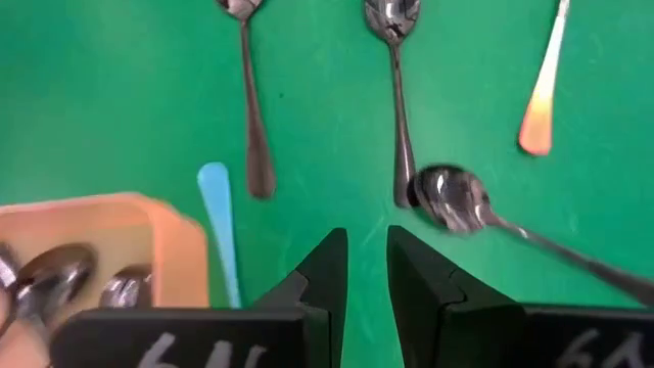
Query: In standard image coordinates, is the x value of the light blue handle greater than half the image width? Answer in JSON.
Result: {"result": "no"}
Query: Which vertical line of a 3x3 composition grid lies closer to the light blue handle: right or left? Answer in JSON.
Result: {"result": "left"}
